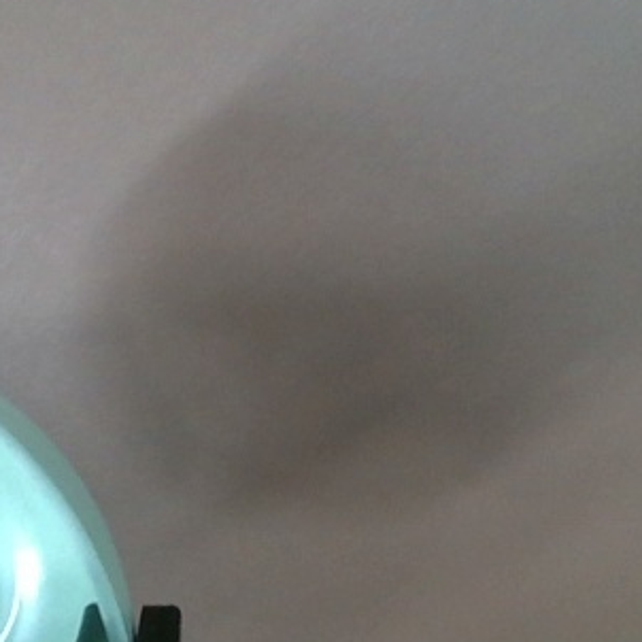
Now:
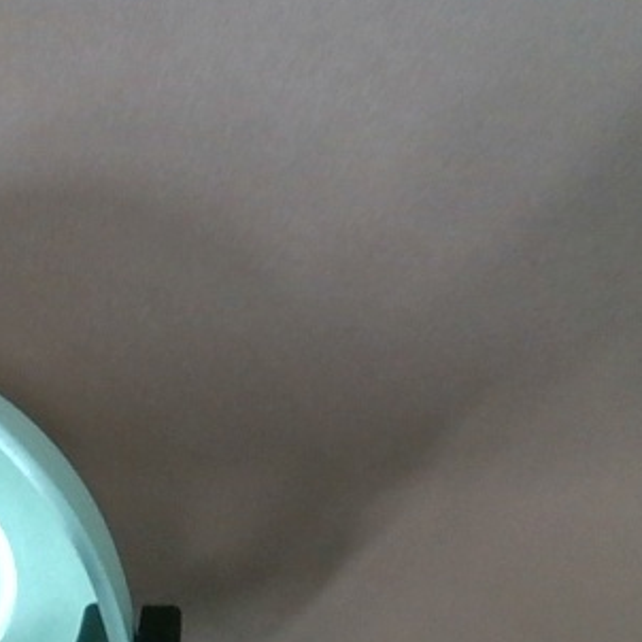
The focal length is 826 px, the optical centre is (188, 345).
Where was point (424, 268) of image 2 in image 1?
[137, 532]
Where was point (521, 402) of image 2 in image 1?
[187, 622]
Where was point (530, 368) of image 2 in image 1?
[194, 605]
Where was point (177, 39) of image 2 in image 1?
[1, 361]
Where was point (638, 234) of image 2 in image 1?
[267, 547]
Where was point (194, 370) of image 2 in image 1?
out of view
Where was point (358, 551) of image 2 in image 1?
out of view
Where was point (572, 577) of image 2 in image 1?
out of view
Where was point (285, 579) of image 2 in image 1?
out of view
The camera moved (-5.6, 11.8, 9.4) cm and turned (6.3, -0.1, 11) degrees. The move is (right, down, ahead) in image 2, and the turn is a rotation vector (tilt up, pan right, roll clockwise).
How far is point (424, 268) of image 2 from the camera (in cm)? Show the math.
In image 1: (137, 532)
Lens distortion: small
With the camera's turn undone = (137, 532) rotated by (-6.3, 0.1, -11) degrees = (183, 636)
Parallax in y = 636 − 268 = 368 px
Pixels from centre = 636 − 345 = 291 px
Depth = (focal length × move down − pixels from centre × move ahead) ÷ parallax = (826 × 11.8 − 291 × 9.4) ÷ 368 = (9746.8 − 2735.4) ÷ 368 = 7011.4 ÷ 368 = 19.1 cm
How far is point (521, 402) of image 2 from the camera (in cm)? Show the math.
In image 1: (187, 622)
Lens distortion: small
With the camera's turn undone = (187, 622) rotated by (-6.3, 0.1, -11) degrees = (253, 721)
Parallax in y = 721 − 402 = 319 px
Pixels from centre = 721 − 345 = 376 px
Depth = (focal length × move down − pixels from centre × move ahead) ÷ parallax = (826 × 11.8 − 376 × 9.4) ÷ 319 = (9746.8 − 3534.4) ÷ 319 = 6212.4 ÷ 319 = 19.5 cm
